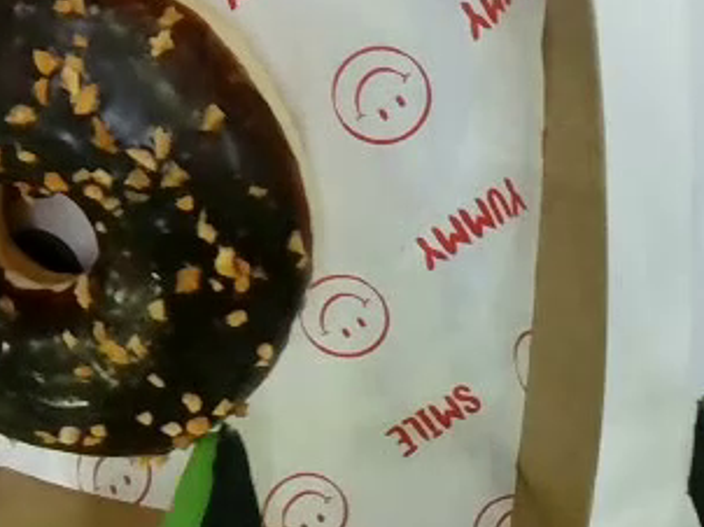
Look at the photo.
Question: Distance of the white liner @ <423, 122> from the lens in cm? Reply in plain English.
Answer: Roughly 14.7 cm.

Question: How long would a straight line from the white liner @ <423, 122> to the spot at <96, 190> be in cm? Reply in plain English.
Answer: My estimate is 5.8 cm.

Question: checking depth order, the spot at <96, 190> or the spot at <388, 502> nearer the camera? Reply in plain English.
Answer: That's the spot at <96, 190>.

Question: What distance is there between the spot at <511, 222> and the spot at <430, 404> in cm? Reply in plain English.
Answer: Estimated: 4.0 cm.

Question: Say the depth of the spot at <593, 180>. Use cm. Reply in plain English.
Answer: 12.3 cm or so.

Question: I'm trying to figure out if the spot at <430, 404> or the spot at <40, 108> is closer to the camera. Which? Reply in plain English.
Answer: The spot at <40, 108> is closest.

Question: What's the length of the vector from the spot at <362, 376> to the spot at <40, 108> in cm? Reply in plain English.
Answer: roughly 8.1 cm

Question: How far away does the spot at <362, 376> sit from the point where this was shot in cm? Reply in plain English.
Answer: The camera is 16.4 cm from the spot at <362, 376>.

